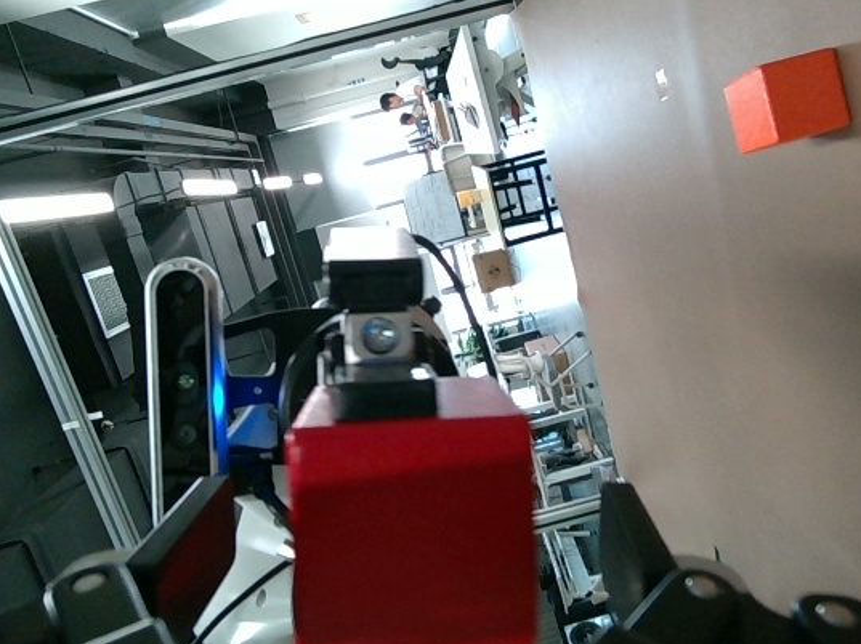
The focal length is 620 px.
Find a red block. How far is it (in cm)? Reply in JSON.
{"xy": [786, 100], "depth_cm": 36.5}
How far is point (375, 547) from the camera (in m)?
0.130
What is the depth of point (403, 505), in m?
0.130
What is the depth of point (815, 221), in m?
0.426
